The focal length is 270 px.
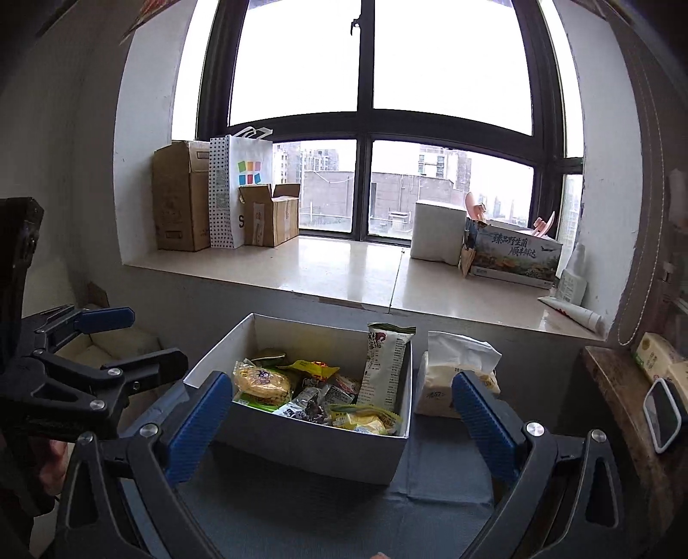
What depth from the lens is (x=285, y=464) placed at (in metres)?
0.313

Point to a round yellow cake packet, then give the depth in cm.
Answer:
(262, 381), 35.5 cm

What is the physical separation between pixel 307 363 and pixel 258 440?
0.448ft

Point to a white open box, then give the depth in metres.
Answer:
(310, 447), 0.278 metres

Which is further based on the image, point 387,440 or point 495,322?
point 495,322

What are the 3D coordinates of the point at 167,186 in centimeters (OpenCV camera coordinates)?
(-61.3, -39.7, 73.8)

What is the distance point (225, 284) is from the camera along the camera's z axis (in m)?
0.587

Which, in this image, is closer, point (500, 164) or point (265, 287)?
point (265, 287)

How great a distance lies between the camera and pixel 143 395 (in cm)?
71.0

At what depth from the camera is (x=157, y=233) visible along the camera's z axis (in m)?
0.831

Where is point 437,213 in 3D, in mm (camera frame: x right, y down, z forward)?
(298, -256, 737)

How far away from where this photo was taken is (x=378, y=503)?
0.865ft

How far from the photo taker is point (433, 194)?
90.9cm

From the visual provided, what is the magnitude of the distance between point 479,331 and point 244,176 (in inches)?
34.35

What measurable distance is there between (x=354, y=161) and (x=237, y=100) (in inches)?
26.98

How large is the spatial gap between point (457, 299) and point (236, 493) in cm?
55.3

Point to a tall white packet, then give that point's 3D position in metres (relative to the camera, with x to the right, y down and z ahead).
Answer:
(385, 366), at (0.067, 0.099, 0.372)

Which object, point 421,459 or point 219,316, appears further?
point 219,316

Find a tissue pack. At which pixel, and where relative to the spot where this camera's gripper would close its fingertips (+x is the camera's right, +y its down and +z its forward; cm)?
(438, 383), offset (15.4, 9.7, 24.8)

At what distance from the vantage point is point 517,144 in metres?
0.688

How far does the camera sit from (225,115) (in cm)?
95.4
